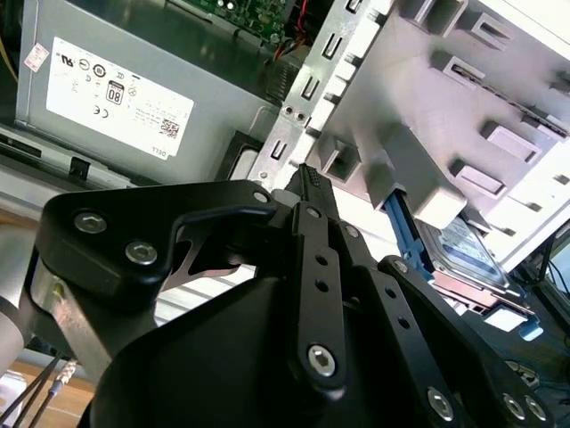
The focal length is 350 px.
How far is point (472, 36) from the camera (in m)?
0.299
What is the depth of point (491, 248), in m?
0.435
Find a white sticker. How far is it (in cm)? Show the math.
Pixel: (92, 91)
Edge pixels: (50, 72), (184, 131)
Size in the image = sqrt((184 - 50)**2 + (131 - 72)**2) = 146 px
True size ~ 7.8 cm
Depth = focal length * true size / size in the image = 350 * 7.8 / 146 = 18.7 cm
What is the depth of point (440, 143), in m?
0.357
